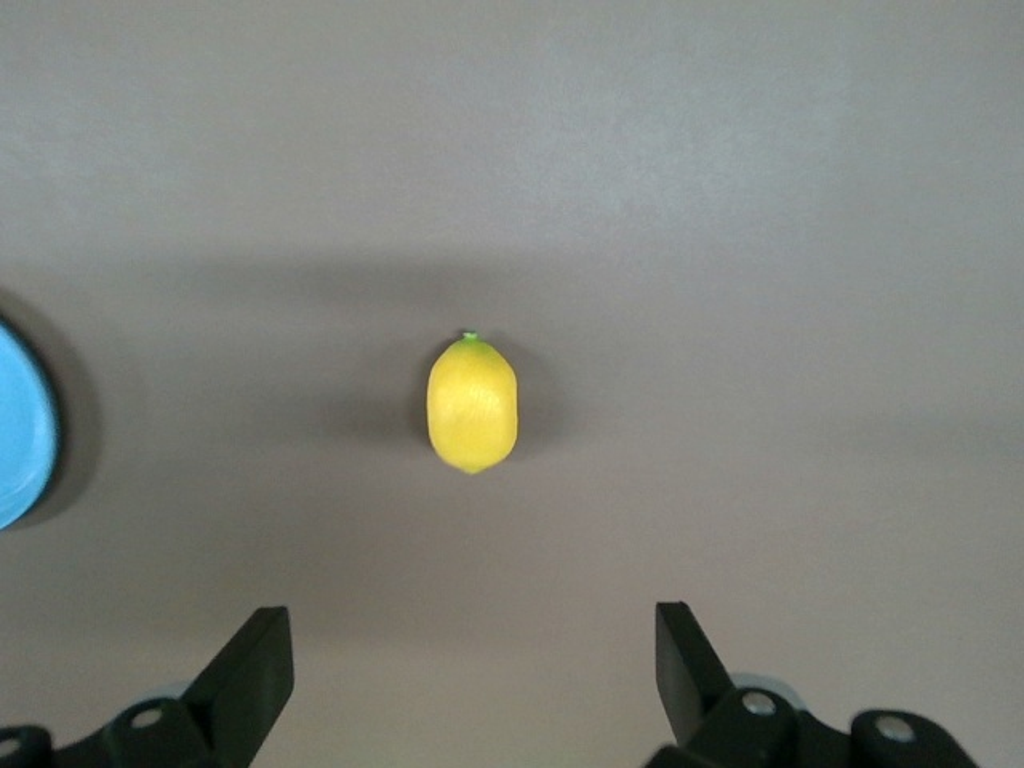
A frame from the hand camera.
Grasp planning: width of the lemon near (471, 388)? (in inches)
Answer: ~2.2 inches
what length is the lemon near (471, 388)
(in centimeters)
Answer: ~9.3 centimeters
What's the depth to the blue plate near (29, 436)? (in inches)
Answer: ~17.4 inches
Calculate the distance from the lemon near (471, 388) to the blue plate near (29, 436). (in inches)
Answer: ~13.0 inches
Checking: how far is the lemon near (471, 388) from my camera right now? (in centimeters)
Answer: ~38.4 centimeters
